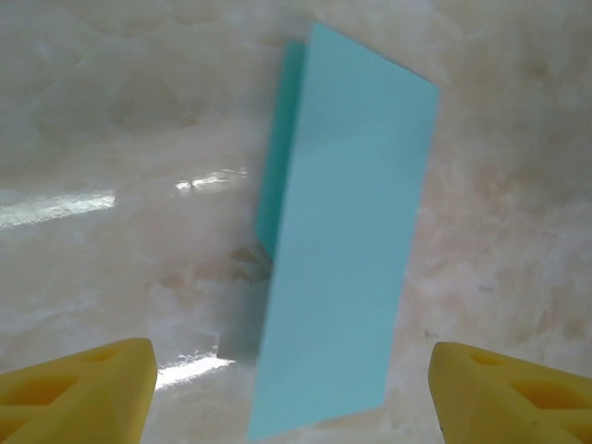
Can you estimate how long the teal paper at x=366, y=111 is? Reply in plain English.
Around 0.198 metres, longest side.
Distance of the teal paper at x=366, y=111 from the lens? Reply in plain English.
It's about 0.185 metres away.
